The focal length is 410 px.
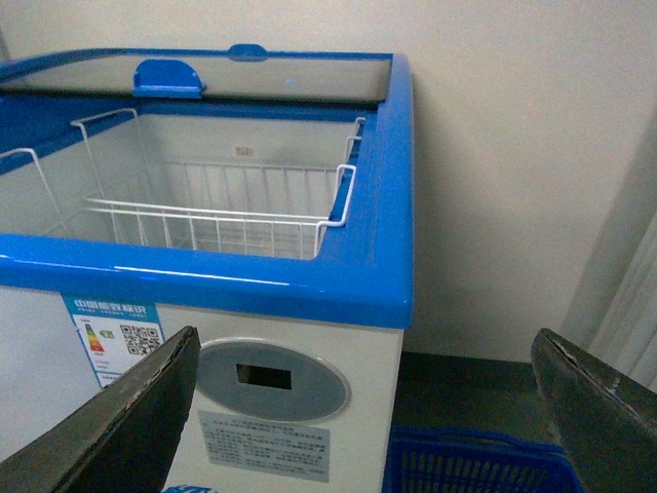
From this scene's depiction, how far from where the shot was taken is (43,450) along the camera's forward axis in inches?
2.44

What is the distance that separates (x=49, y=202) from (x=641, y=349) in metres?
0.92

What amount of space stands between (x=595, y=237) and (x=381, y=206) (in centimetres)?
76.4

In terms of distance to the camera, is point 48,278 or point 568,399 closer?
point 568,399

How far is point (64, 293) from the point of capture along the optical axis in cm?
25.4

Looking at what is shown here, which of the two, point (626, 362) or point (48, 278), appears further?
point (626, 362)

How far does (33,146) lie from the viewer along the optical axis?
1.753ft

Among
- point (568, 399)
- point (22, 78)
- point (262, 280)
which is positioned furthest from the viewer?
point (22, 78)

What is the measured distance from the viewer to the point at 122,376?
7.8 centimetres

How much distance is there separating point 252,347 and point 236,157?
58.6cm

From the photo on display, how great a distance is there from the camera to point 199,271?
232 mm

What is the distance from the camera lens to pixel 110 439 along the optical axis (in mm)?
65

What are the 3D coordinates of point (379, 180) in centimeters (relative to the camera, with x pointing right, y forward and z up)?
(4.0, 32.6, 5.7)

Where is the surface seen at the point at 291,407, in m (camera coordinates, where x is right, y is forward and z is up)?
(-0.026, 0.276, -0.106)

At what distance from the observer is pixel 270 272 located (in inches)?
9.09

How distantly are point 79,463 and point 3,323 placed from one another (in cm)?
29.0

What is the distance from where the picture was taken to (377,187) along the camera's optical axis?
0.32 m

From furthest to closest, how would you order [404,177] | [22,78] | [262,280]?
[22,78] → [404,177] → [262,280]

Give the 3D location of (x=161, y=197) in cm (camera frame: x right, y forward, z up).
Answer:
(-33.2, 81.0, 10.7)

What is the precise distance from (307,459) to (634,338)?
62.8 centimetres

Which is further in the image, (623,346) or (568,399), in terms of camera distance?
(623,346)

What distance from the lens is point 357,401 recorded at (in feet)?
0.87

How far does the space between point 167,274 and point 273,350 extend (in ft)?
0.25
